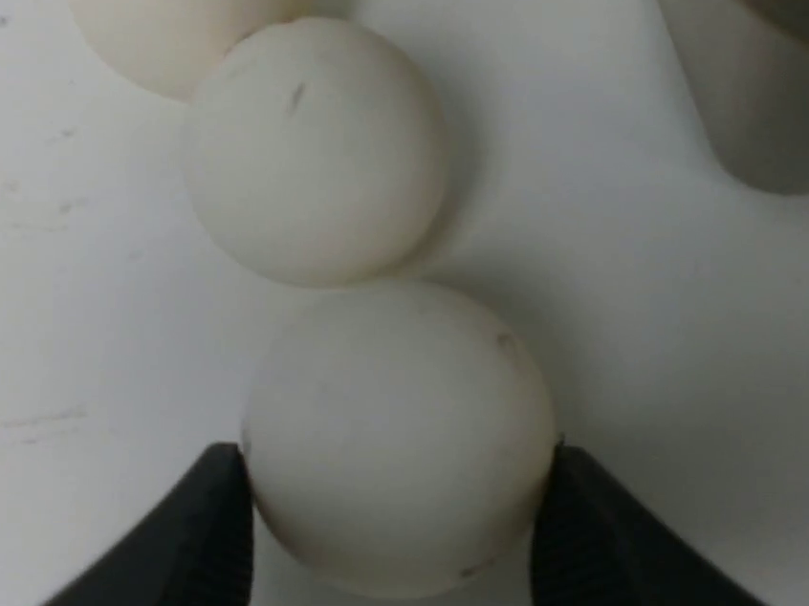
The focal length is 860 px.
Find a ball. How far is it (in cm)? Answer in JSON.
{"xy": [401, 425], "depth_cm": 9.7}
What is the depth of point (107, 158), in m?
0.153
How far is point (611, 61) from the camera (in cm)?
15.2
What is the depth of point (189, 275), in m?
0.144
